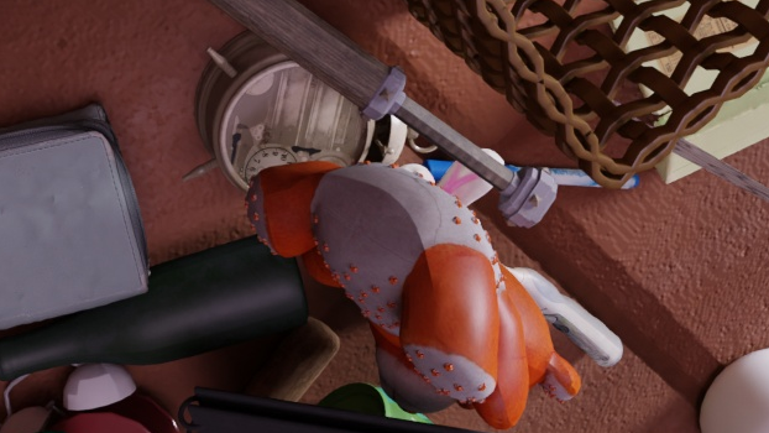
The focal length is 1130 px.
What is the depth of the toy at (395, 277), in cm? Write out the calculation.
Endpoints: (294, 163), (511, 428)
Actual span ≈ 16.9 cm
Span in the image = √((511 − 294)² + (428 − 163)²) = 343 px
Depth = focal length × actual span / span in the image = 1130 × 16.9 / 343 = 55.7 cm
